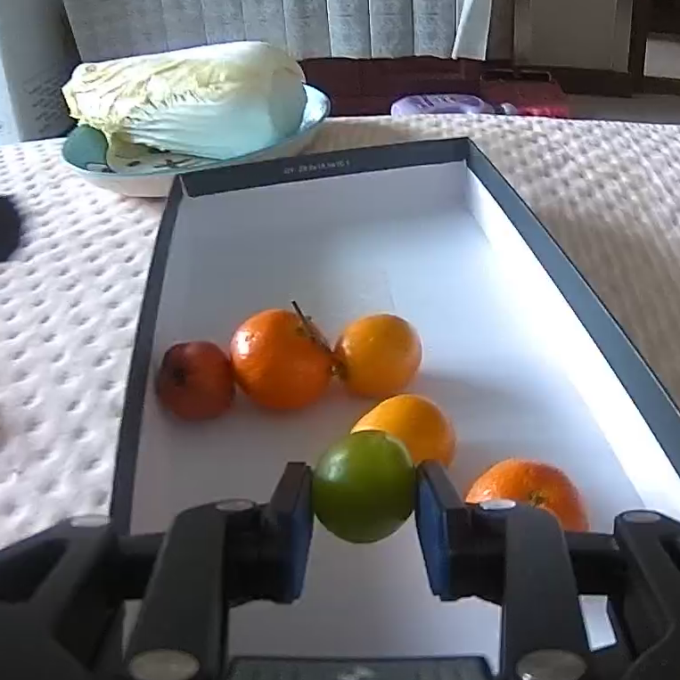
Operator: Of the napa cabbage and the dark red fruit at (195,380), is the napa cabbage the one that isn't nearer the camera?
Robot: yes
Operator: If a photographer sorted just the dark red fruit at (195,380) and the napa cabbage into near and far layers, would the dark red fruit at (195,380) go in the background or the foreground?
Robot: the foreground
